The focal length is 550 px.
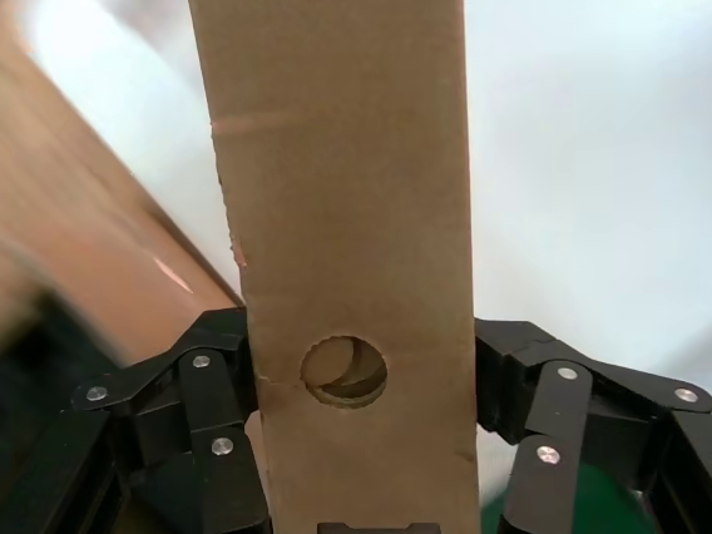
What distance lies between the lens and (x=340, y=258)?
122mm

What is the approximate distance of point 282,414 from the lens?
0.132m

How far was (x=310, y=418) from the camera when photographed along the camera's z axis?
13.3 centimetres

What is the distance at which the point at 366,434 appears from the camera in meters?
0.135

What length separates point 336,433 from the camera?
5.29 inches

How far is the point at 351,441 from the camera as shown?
5.32 inches

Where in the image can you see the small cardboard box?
[342,198]
